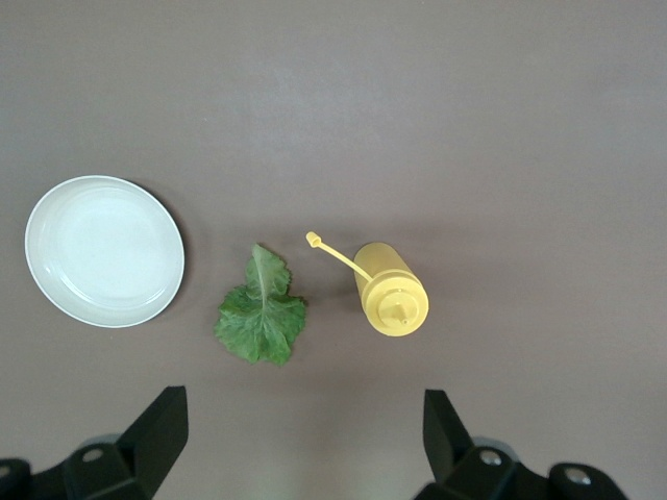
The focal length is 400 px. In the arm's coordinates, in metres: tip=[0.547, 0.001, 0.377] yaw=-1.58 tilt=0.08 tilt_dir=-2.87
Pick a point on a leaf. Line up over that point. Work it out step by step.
Leaf: pixel (261, 323)
Where the gripper would land: (318, 241)
Gap right in the picture ≈ -0.079 m
Gap up in the picture ≈ -0.107 m
Picture right, in the arm's axes = (cos(yaw), sin(yaw)) = (cos(-1.58), sin(-1.58)) = (-0.009, -1.000)
Picture up, in the arm's axes = (-sin(yaw), cos(yaw)) = (1.000, -0.009)
Move = gap right * picture right + gap up * picture up = -0.079 * (-0.009, -1.000) + (-0.107) * (1.000, -0.009) = (-0.106, 0.080) m
New position = tip + move = (0.547, 0.001) + (-0.106, 0.080) = (0.441, 0.081) m
Distance to move = sqrt((-0.106)^2 + 0.080^2) = 0.133 m
Lined up before the move (within 0.02 m)? 0.133 >= 0.02, so no
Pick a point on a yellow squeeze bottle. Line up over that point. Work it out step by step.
Yellow squeeze bottle: pixel (394, 299)
Where the gripper would land: (318, 241)
Gap right in the picture ≈ 0.072 m
Gap up in the picture ≈ -0.026 m
Picture right, in the arm's axes = (cos(yaw), sin(yaw)) = (cos(-1.58), sin(-1.58)) = (-0.009, -1.000)
Picture up, in the arm's axes = (-sin(yaw), cos(yaw)) = (1.000, -0.009)
Move = gap right * picture right + gap up * picture up = 0.072 * (-0.009, -1.000) + (-0.026) * (1.000, -0.009) = (-0.027, -0.072) m
New position = tip + move = (0.547, 0.001) + (-0.027, -0.072) = (0.520, -0.071) m
Distance to move = sqrt((-0.027)^2 + (-0.072)^2) = 0.077 m
Lined up before the move (within 0.02 m)? 0.077 >= 0.02, so no
